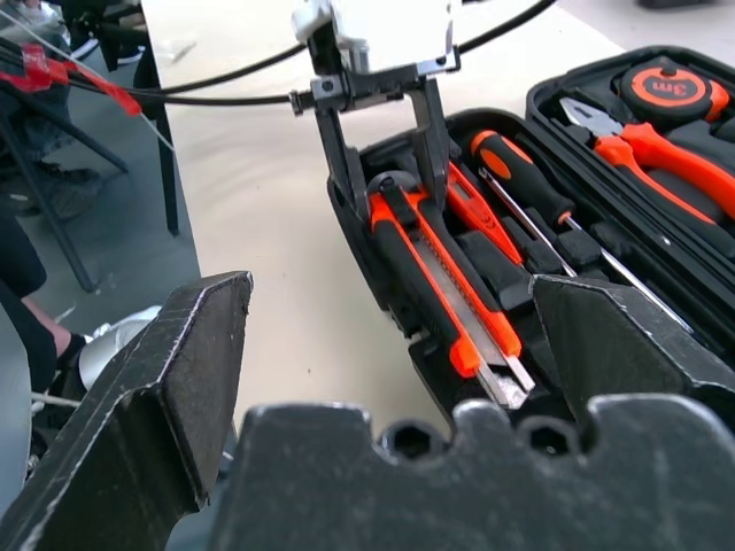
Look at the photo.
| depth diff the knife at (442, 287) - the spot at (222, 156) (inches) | -4.9 |
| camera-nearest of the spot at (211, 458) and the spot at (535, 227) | spot at (211, 458) |
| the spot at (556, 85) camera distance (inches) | 12.5 |
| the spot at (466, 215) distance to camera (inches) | 10.2 |
